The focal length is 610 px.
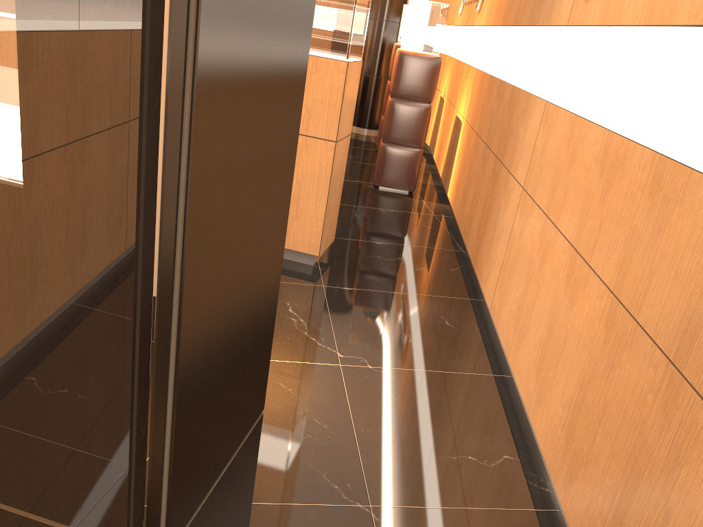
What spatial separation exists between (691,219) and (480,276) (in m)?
2.62

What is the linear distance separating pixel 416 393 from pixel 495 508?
0.79m

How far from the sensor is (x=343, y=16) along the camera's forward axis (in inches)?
149

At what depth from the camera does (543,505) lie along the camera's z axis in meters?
2.49

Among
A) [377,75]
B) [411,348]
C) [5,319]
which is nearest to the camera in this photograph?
[5,319]

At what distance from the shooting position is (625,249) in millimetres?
2169

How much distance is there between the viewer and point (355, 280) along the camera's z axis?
4326 mm

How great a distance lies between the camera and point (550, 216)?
3061mm

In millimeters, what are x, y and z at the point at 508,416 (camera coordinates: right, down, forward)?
(786, 765, 3049)

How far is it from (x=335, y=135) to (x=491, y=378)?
186 centimetres

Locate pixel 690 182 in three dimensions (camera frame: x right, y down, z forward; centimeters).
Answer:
(101, -24, 182)

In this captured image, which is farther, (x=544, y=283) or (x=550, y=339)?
(x=544, y=283)

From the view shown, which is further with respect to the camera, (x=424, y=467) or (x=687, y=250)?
(x=424, y=467)

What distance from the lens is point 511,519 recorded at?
2.38 m

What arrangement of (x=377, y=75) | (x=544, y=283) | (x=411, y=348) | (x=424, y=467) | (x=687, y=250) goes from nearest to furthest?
1. (x=687, y=250)
2. (x=424, y=467)
3. (x=544, y=283)
4. (x=411, y=348)
5. (x=377, y=75)

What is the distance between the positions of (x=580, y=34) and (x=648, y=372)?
1.94 meters

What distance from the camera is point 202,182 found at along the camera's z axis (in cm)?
71

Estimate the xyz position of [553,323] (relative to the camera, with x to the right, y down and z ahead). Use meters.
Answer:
(0.92, 0.27, 2.76)

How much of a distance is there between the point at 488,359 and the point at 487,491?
114 centimetres

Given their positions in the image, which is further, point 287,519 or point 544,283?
point 544,283

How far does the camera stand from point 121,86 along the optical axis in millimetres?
526

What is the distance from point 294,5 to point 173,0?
298 millimetres

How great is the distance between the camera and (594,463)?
2.13 metres
